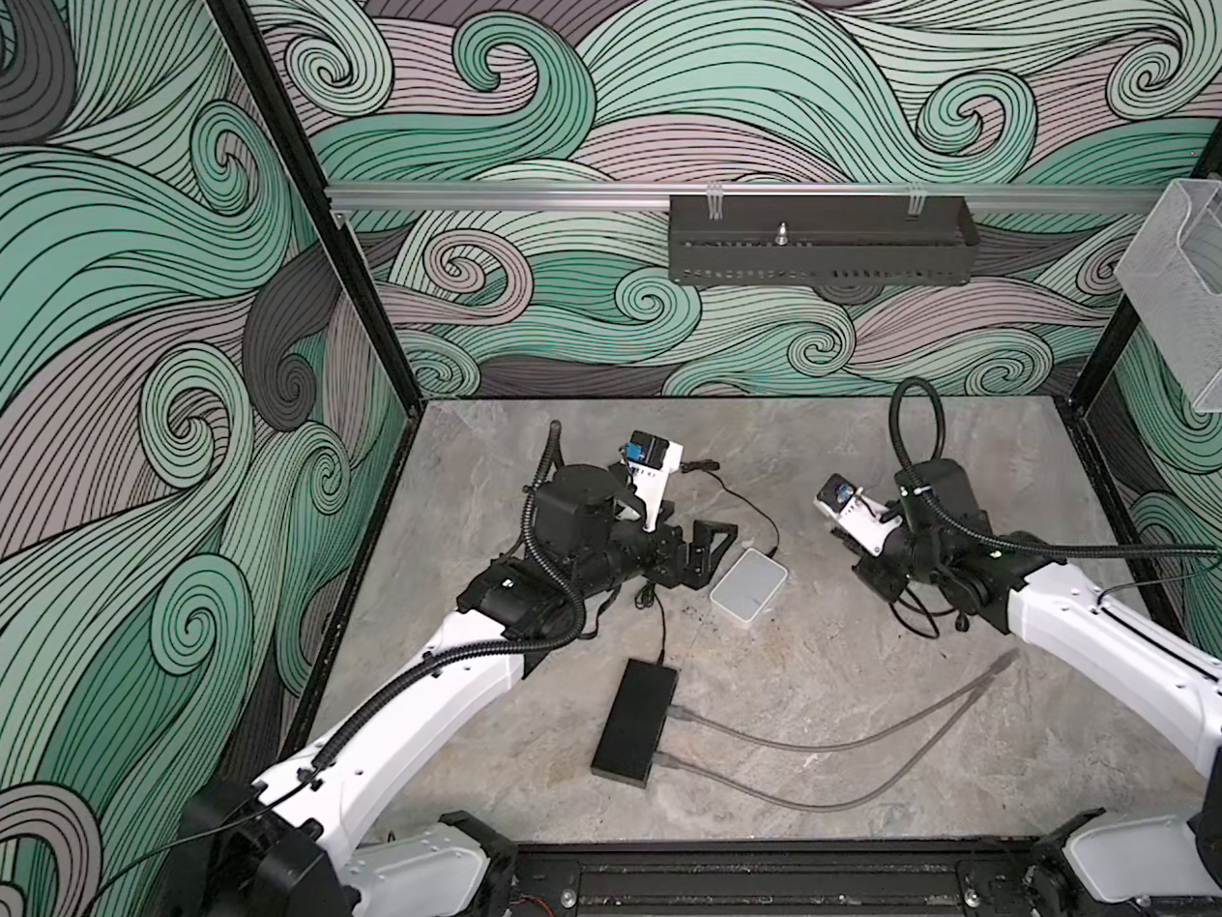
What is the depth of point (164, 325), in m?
0.720
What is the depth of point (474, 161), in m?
0.962
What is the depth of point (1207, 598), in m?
0.981
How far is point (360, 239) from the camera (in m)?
1.049
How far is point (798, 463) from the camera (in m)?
1.171
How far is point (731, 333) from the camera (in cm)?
118.2
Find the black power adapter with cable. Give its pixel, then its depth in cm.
(645, 598), 98.5 cm
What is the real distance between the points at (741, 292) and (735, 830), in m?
0.757
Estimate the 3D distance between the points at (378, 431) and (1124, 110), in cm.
120.2
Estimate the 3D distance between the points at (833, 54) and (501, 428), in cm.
76.3
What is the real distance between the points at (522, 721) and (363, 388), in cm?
60.4
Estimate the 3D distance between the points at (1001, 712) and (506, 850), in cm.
60.3
